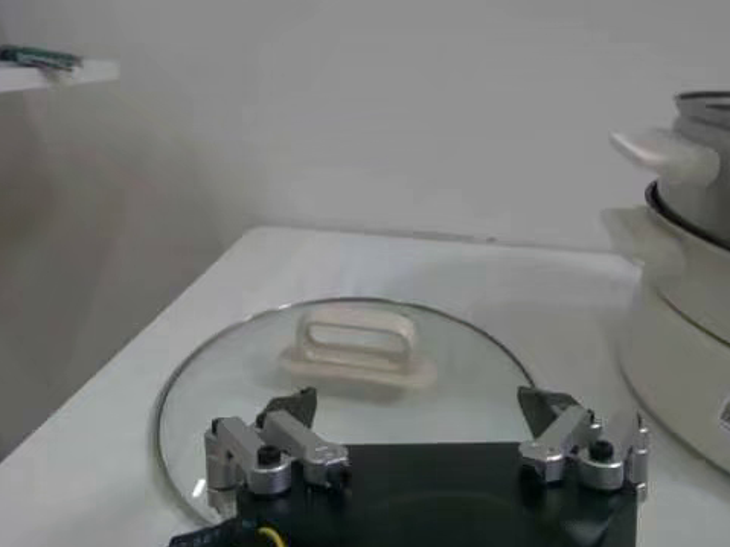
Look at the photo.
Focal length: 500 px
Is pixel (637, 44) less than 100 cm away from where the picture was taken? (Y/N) Y
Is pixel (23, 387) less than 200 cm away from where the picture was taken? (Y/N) Y
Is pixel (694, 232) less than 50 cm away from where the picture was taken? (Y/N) Y
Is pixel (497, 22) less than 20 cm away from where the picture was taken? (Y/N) N
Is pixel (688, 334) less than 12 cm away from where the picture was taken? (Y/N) N
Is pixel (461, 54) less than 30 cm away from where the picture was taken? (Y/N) N
